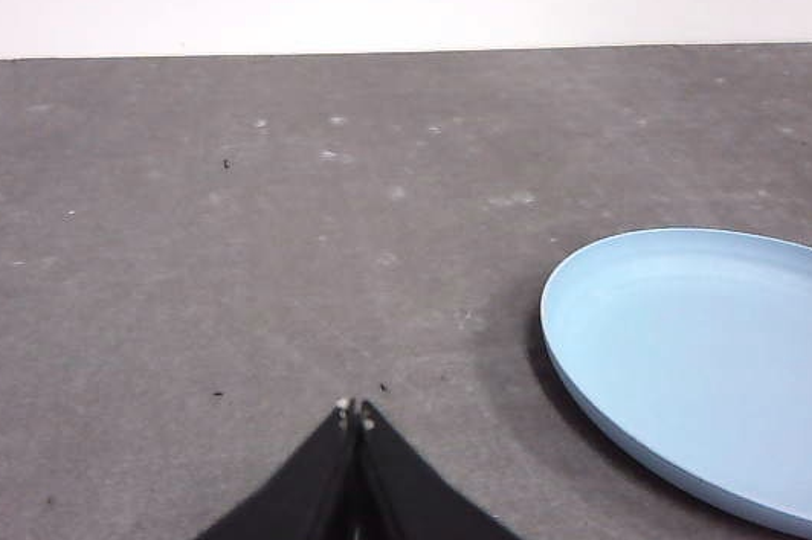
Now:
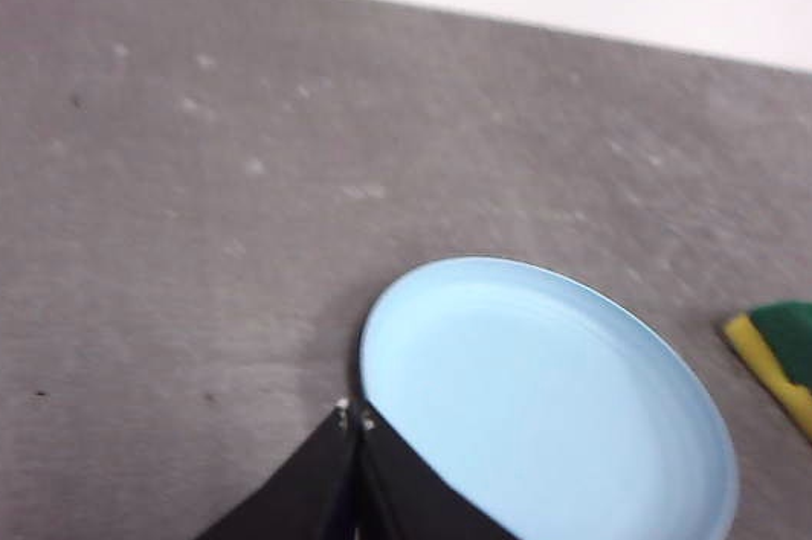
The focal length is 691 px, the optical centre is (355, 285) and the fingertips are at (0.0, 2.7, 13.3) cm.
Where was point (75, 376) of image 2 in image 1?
[249, 377]
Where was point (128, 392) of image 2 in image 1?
[302, 388]
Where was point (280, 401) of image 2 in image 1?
[459, 387]
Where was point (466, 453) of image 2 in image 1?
[666, 417]
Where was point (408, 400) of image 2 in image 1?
[601, 373]
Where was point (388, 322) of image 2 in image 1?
[564, 302]
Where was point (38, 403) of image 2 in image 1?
[217, 402]
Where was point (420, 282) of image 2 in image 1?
[591, 260]
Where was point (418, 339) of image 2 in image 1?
[603, 317]
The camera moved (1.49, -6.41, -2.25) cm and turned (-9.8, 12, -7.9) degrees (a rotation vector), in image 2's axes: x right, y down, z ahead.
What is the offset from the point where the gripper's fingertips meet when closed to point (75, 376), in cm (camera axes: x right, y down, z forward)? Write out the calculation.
In image 1: (249, 377)
Lens distortion: small
Corrected for the turn = (249, 377) rotated by (9.8, -12, 7.9) degrees = (91, 233)
Disparity in y = 233 - 376 = -143 px
Pixels from centre = 233 - 285 = -52 px
Depth = (focal length * move down - pixels from centre * move ahead) / disparity = (691 * (-6.41) - (-52) * (-2.25)) / (-143) = (-4429.31 - 117) / (-143) = -4546.31 / (-143) = 31.8 cm
Right of the camera = (x - centre x) * depth / focal length = (75 - 355) * 31.8 / 691 = -12.9 cm
Down from the camera = (y - centre y) * depth / focal length = (376 - 285) * 31.8 / 691 = 4.2 cm
Offset = (right, down, depth) - fingertips = (-12.9, 4.2, 31.8) - (0.0, 2.7, 13.3) = (-12.9, 1.5, 18.5) cm
Between the fingers? no
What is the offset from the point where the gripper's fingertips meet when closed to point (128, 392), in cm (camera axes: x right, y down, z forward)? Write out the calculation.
In image 1: (302, 388)
Lens distortion: small
Corrected for the turn = (302, 388) rotated by (9.8, -12, 7.9) degrees = (147, 252)
Disparity in y = 252 - 392 = -140 px
Pixels from centre = 252 - 285 = -33 px
Depth = (focal length * move down - pixels from centre * move ahead) / disparity = (691 * (-6.41) - (-33) * (-2.25)) / (-140) = (-4429.31 - 74.25) / (-140) = -4503.56 / (-140) = 32.2 cm
Right of the camera = (x - centre x) * depth / focal length = (128 - 355) * 32.2 / 691 = -10.6 cm
Down from the camera = (y - centre y) * depth / focal length = (392 - 285) * 32.2 / 691 = 5.0 cm
Offset = (right, down, depth) - fingertips = (-10.6, 5.0, 32.2) - (0.0, 2.7, 13.3) = (-10.6, 2.3, 18.9) cm
Between the fingers? no
